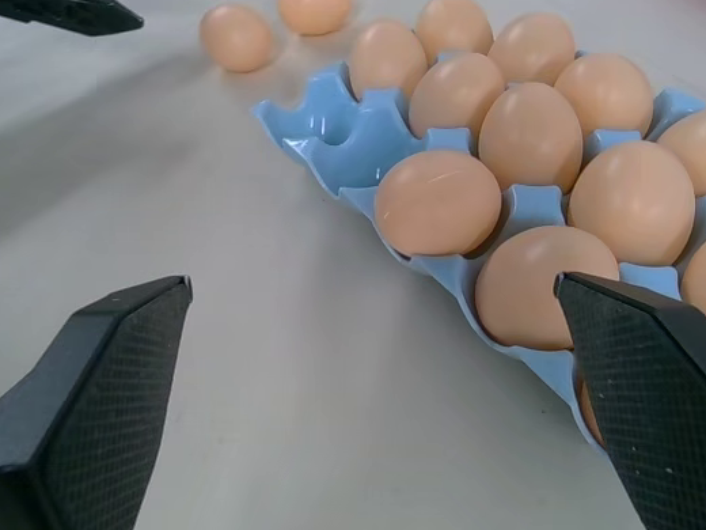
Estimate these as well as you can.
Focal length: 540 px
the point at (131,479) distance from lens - 7.4 cm.
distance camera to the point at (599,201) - 17.1 cm.
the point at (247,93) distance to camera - 31.0 cm.
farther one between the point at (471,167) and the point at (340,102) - The point at (340,102).
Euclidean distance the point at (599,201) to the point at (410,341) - 8.2 cm.
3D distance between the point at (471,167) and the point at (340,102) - 8.8 cm.
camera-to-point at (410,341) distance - 20.3 cm.
